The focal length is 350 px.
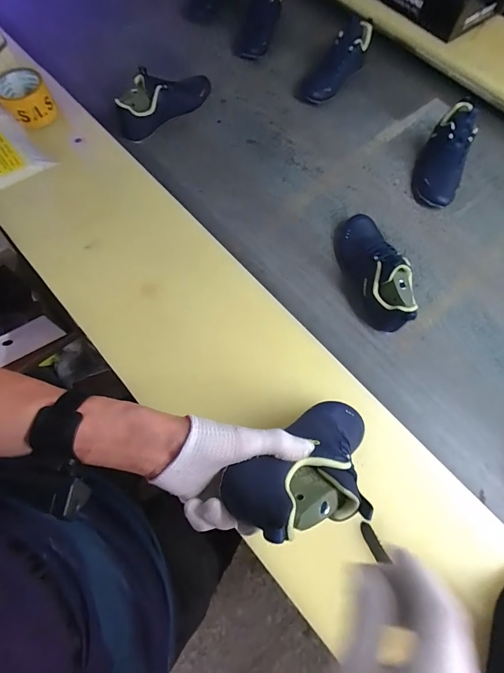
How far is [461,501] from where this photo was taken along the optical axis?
0.458 m

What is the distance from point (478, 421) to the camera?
22.47 inches

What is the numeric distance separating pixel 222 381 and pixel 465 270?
525mm

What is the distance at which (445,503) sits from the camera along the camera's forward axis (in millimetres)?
459

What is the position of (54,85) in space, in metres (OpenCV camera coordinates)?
(-0.367, -0.466, 0.647)

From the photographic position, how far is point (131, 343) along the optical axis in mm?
593

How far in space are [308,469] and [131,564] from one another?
245mm

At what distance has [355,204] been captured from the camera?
0.749 m

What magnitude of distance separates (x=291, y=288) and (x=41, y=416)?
1.534 feet

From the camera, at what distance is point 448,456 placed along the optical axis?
549 millimetres

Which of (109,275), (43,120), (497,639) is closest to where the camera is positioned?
(497,639)

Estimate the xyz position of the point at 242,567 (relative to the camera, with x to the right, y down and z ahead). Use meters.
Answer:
(-0.029, 0.706, 1.052)

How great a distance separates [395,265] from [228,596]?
3.458 ft

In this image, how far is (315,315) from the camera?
25.36 inches

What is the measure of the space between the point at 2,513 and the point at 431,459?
51.2 centimetres

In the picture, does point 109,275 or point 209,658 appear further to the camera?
point 209,658

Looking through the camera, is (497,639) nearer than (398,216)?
Yes

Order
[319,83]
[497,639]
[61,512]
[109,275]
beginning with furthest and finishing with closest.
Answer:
[319,83], [109,275], [497,639], [61,512]

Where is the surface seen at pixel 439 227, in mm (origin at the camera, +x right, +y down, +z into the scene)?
(399, -232, 738)

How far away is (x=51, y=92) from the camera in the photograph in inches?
25.21

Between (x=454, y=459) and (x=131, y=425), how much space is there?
50.6 cm

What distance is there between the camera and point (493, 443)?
1.828 ft

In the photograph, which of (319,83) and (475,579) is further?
(319,83)
